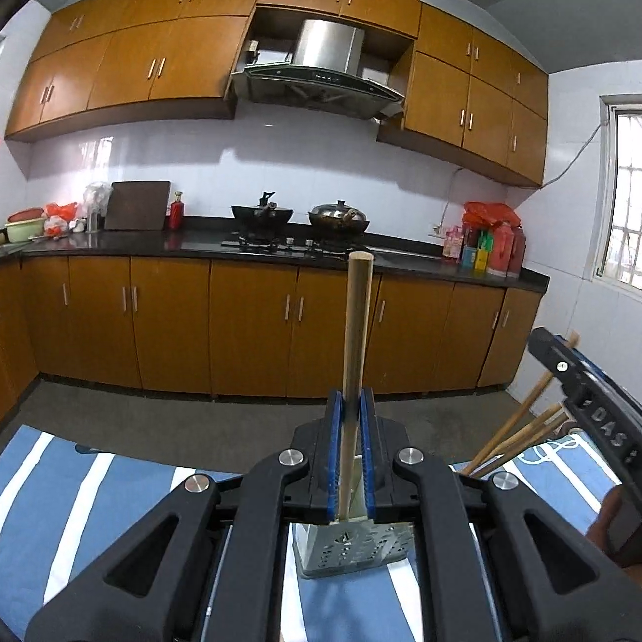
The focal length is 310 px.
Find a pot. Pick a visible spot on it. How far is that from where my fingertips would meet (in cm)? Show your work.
Where the fingertips would meet: pixel (350, 400), depth ≈ 13.1 cm
Pot: pixel (336, 219), depth ≈ 142.3 cm
Forward = object depth - fingertip depth = 142.3 - 13.1 = 129.2 cm
Right of the fingertips ≈ -6.9 cm
Down from the fingertips ≈ -52.5 cm
Straight-line distance = sqrt(forward^2 + right^2 + down^2) = sqrt(129.2^2 + (-6.9)^2 + (-52.5)^2) = 139.6 cm
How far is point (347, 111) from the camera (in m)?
1.49
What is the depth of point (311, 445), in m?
0.08
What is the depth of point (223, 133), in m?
1.40
